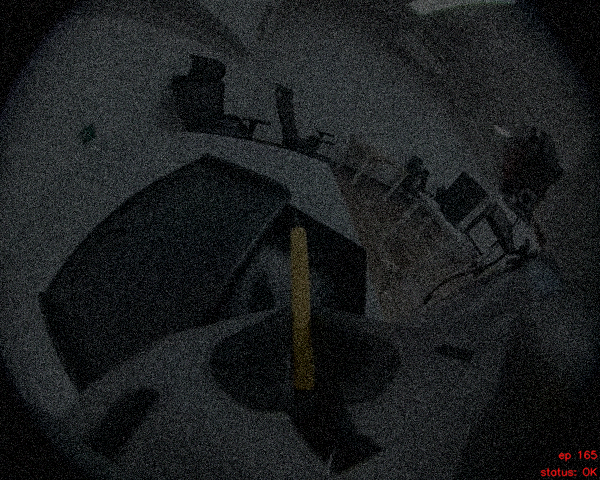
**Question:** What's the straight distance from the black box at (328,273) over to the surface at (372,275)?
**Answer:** Approximately 133.3cm.

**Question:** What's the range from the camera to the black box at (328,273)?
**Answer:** Approximately 20.4cm.

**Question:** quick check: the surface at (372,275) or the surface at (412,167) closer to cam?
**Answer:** The surface at (372,275).

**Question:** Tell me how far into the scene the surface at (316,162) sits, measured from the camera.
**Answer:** Approximately 51.7cm.

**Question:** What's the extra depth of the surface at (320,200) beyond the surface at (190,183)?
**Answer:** Approximately 21.7cm.

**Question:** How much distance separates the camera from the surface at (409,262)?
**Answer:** Approximately 167.5cm.

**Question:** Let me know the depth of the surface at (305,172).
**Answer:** Approximately 42.5cm.

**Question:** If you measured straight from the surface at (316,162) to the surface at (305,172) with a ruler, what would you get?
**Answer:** Approximately 14.0cm.

